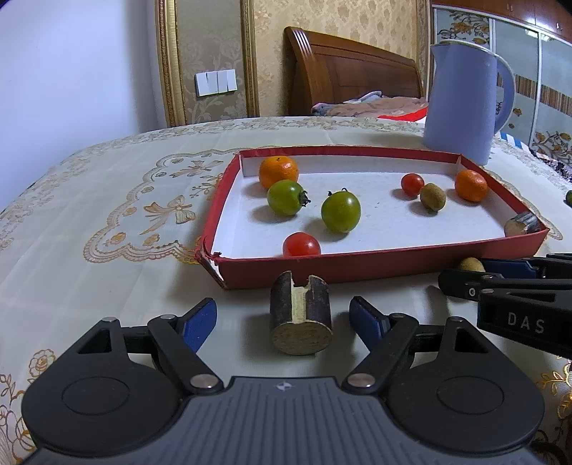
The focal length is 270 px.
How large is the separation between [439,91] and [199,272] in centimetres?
50.4

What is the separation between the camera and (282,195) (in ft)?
0.776

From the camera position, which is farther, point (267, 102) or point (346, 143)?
point (267, 102)

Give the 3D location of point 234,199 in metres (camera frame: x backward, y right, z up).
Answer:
(-0.267, -0.049, 0.039)

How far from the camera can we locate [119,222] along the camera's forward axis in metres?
0.257

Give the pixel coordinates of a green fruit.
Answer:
(568, 199)

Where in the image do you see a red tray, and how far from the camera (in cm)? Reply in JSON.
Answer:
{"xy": [357, 263], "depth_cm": 16.6}

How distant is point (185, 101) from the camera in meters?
0.816

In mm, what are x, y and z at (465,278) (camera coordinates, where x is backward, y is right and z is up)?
(-142, 117, -26)

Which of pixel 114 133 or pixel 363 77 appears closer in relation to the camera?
pixel 114 133

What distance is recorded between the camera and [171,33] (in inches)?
25.23

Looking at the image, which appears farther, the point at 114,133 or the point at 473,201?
the point at 114,133

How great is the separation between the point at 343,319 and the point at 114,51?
3.336 feet

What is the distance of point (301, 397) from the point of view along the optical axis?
0.055 metres

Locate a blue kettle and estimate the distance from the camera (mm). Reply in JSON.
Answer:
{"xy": [464, 100], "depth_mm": 351}

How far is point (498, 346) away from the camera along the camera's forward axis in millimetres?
125

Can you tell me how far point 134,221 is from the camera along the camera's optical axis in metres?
0.258

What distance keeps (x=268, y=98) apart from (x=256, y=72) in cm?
16.6

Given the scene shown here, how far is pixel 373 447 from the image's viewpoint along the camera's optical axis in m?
0.039

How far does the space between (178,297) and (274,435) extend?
0.149m

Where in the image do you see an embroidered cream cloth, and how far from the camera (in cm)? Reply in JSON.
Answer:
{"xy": [107, 214], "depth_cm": 27.3}
